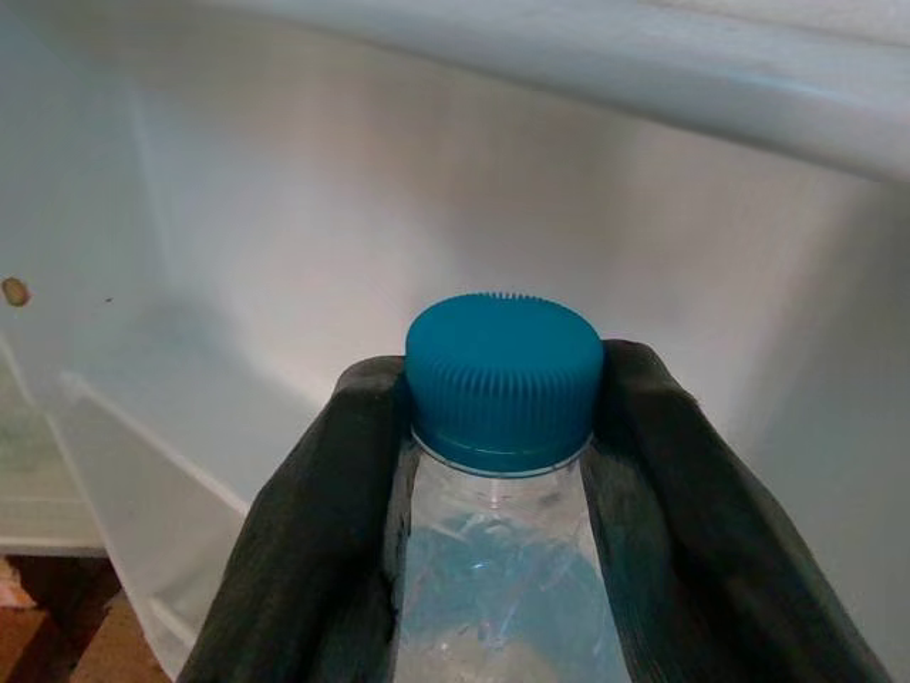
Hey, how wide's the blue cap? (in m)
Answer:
0.026 metres
